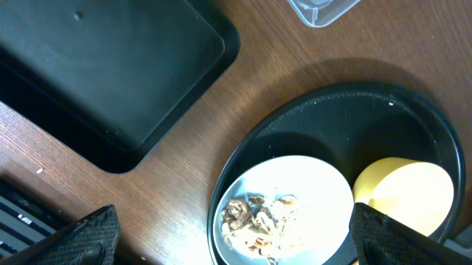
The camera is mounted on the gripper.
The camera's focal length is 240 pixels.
How far does the tray at (356,124) sit from the gripper fingertips?
Answer:
0.263 meters
